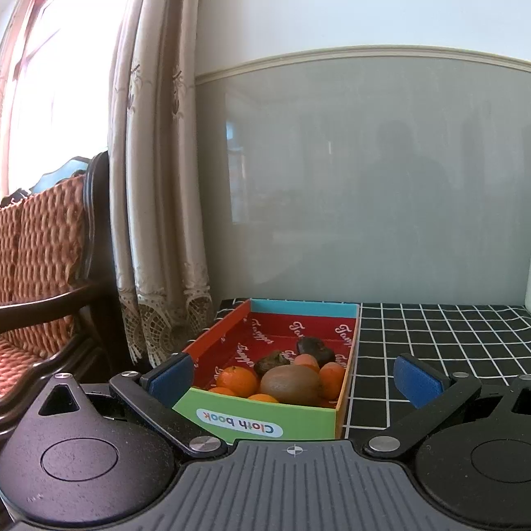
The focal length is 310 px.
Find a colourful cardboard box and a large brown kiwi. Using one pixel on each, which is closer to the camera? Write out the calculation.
Colourful cardboard box: pixel (259, 327), depth ≈ 46.1 cm
Large brown kiwi: pixel (291, 384), depth ≈ 27.0 cm
Comparison: 27.0 < 46.1
Closer to the camera: large brown kiwi
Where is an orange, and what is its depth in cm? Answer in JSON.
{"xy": [242, 380], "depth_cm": 28.2}
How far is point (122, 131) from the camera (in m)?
0.505
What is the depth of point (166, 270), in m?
0.625
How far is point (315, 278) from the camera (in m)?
0.644
